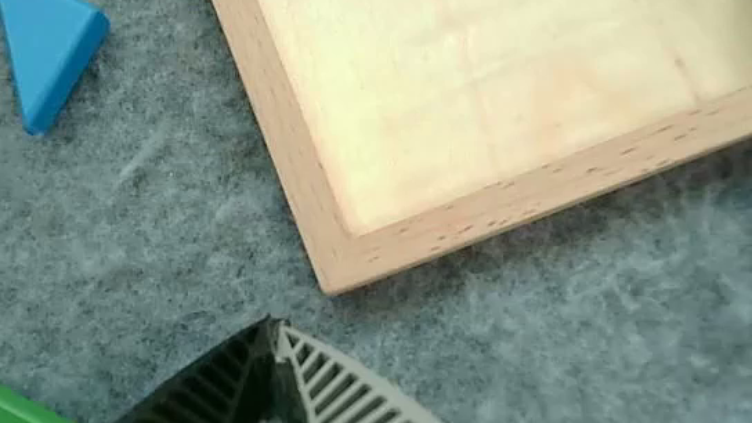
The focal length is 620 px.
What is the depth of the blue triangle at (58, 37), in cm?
14.3
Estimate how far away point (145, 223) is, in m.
0.148
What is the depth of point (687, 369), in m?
0.125
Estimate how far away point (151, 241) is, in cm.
14.7
